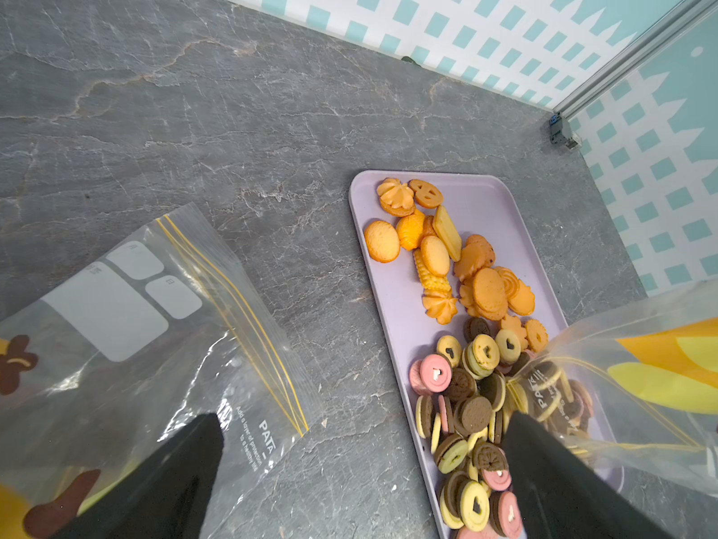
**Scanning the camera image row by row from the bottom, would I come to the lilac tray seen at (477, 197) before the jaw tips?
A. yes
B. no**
B

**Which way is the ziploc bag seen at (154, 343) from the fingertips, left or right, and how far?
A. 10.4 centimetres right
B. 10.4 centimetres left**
B

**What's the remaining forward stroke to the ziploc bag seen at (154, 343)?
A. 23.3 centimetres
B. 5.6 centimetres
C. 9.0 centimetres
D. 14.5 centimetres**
B

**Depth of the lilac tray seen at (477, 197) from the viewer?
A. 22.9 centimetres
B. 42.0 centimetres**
B

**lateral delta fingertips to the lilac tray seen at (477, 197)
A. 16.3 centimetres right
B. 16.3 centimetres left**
A

